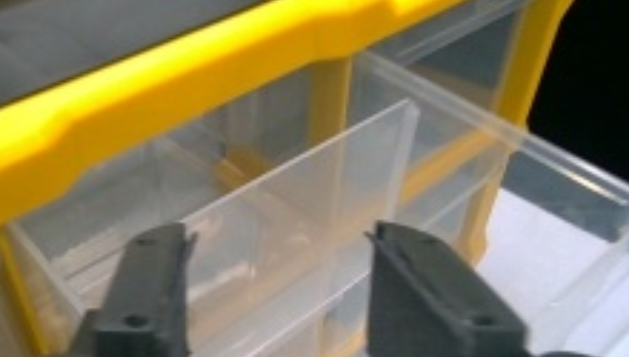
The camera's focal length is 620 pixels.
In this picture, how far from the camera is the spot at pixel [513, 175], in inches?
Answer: 7.4 in
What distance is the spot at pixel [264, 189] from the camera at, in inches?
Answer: 6.3 in
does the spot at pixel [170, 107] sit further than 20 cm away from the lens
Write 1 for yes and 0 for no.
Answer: 0
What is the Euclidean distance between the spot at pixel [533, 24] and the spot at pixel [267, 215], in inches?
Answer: 7.1 in
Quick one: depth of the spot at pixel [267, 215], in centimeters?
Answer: 16.6 cm
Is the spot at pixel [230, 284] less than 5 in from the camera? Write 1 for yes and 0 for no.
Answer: 0
